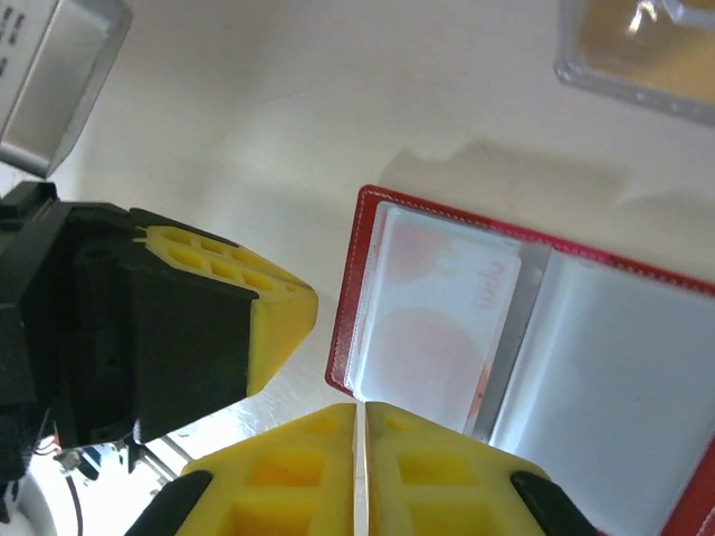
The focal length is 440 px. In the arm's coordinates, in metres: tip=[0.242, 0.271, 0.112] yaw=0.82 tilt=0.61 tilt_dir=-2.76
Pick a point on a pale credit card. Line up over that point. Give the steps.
Pale credit card: pixel (439, 318)
Where the gripper would land: (485, 314)
Error right in the picture: about -0.019 m
Error up in the picture: about -0.005 m
Picture right, in the arm's axes = (cos(yaw), sin(yaw)) = (cos(0.82), sin(0.82)) = (0.682, 0.731)
Picture up, in the arm's axes = (-sin(yaw), cos(yaw)) = (-0.731, 0.682)
Move = error right * picture right + error up * picture up = -0.019 * (0.682, 0.731) + (-0.005) * (-0.731, 0.682) = (-0.009, -0.017) m
New position = tip + move = (0.242, 0.271) + (-0.009, -0.017) = (0.233, 0.254) m
Distance to move = sqrt((-0.009)^2 + (-0.017)^2) = 0.019 m
Lined up before the move (within 0.02 m)? 0.019 < 0.02, so yes
